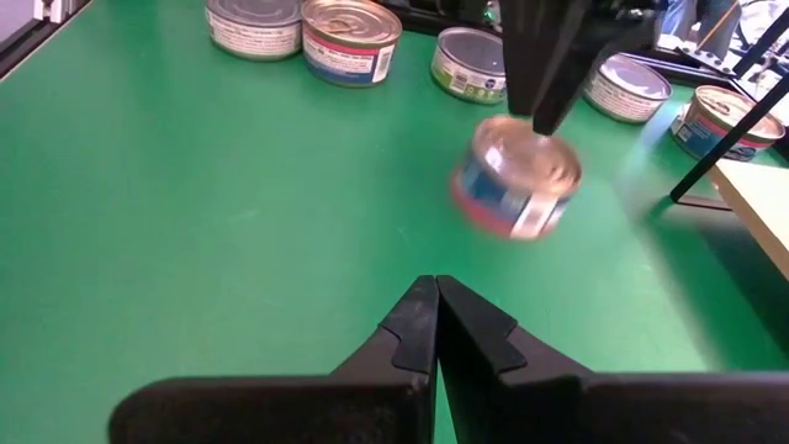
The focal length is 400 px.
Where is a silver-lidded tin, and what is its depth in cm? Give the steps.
Location: (255, 25)
Edges: (210, 30), (300, 30)
Size in pixels = 300 - 210 = 90 px
Actual size ≈ 7.4 cm
Depth = focal length × actual size / size in pixels = 400 × 7.4 / 90 = 32.9 cm
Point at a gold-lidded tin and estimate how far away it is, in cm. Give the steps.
Location: (351, 26)
Edges: (303, 43), (396, 43)
Size in pixels = 396 - 303 = 93 px
Actual size ≈ 7.8 cm
Depth = focal length × actual size / size in pixels = 400 × 7.8 / 93 = 33.5 cm
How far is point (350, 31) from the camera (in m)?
0.335
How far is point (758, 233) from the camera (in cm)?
27.4
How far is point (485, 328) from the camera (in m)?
0.073
